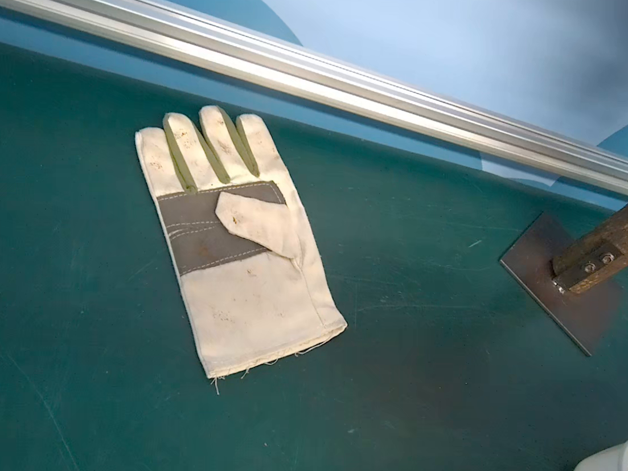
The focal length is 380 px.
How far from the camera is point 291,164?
411 millimetres

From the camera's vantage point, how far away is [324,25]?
39.5 cm

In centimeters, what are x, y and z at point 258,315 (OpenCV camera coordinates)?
(-4.6, 6.4, 31.2)

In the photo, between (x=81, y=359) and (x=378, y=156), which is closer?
(x=81, y=359)

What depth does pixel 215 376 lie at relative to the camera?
27.9 cm

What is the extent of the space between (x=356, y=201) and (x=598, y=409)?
316 millimetres

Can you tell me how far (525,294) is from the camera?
419 mm

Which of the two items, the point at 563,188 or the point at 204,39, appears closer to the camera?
the point at 204,39

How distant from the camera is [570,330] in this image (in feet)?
1.338

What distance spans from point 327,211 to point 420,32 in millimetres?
188

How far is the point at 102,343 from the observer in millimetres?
271

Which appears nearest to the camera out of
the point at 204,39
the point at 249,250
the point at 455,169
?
the point at 249,250

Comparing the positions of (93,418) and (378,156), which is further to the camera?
(378,156)

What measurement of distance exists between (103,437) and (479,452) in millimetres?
292

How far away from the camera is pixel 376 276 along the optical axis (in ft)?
1.214

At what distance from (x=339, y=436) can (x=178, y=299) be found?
6.36 inches

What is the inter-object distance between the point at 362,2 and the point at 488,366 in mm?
343

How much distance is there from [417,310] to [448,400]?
3.17 inches

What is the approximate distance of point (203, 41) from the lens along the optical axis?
0.364m

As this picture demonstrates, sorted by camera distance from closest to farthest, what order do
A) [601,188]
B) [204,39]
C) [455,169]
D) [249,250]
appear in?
1. [249,250]
2. [204,39]
3. [455,169]
4. [601,188]

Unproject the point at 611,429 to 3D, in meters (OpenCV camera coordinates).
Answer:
(0.300, 0.182, 0.363)

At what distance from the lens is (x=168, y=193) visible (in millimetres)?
345

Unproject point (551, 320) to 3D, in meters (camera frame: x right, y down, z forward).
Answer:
(0.263, 0.089, 0.411)
